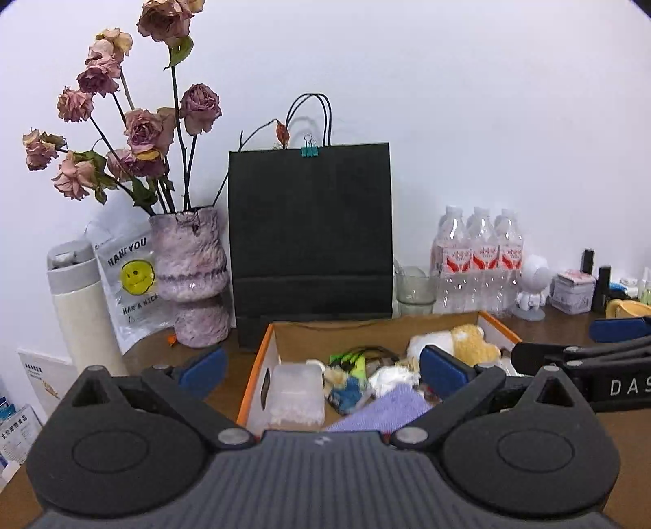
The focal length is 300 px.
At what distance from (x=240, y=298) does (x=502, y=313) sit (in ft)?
1.730

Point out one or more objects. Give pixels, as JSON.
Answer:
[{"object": "clear plastic case", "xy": [297, 395]}]

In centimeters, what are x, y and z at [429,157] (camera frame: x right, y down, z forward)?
(19.7, -21.8, 51.8)

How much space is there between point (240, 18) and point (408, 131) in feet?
1.355

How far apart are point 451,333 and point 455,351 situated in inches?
1.33

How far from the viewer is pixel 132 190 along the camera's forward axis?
0.412 meters

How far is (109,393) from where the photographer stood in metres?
0.066

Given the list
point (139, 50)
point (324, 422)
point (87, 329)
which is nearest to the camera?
point (87, 329)

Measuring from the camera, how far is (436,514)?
3.6 cm

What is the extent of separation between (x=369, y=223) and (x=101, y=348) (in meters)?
0.389

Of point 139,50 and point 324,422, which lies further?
point 139,50

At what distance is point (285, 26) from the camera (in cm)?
43.9

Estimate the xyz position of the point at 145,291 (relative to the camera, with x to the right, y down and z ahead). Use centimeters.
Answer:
(-35.2, 3.6, 52.3)

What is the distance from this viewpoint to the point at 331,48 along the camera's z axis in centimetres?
45.6

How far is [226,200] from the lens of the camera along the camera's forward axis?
1.693 ft

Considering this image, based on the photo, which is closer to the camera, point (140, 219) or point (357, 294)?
point (357, 294)

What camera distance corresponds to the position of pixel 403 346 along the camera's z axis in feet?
1.443

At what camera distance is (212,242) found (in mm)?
479
